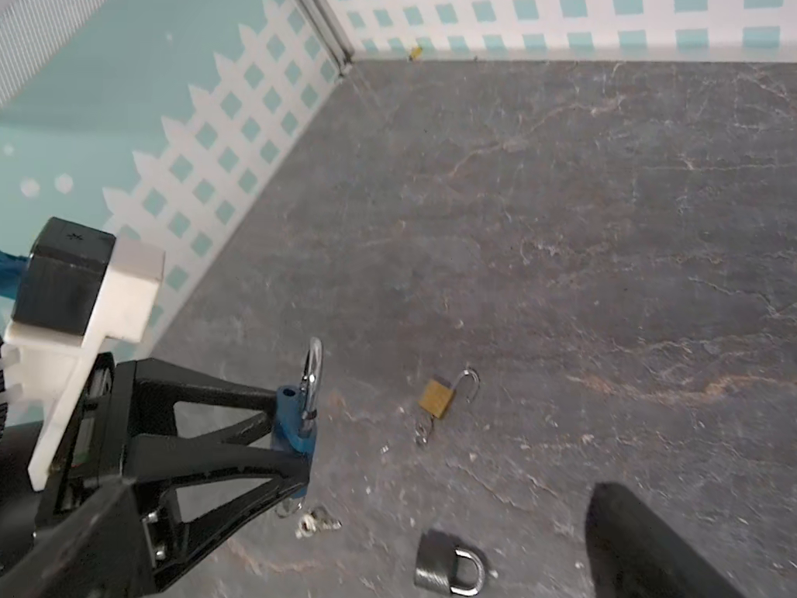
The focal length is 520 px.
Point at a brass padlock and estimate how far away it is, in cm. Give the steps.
Pixel: (439, 392)
Edges: (417, 422), (473, 369)
Apparent span = √((473 - 417)² + (422 - 369)²) = 77 px
True span ≈ 6.5 cm
Depth = focal length × true span / apparent span = 520 × 6.5 / 77 = 43.9 cm
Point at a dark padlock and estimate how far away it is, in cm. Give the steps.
Pixel: (439, 551)
Edges: (416, 555), (486, 574)
Apparent span = √((486 - 416)² + (574 - 555)²) = 73 px
True span ≈ 5.1 cm
Depth = focal length × true span / apparent span = 520 × 5.1 / 73 = 36.3 cm
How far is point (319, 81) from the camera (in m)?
0.917
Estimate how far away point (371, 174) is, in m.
0.681
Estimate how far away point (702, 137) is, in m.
0.477
